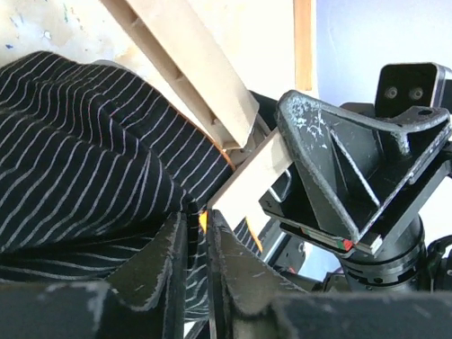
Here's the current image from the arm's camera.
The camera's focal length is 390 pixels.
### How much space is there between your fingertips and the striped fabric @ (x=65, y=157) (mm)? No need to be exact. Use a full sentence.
The distance separating the striped fabric @ (x=65, y=157) from the fingertips is 55 mm.

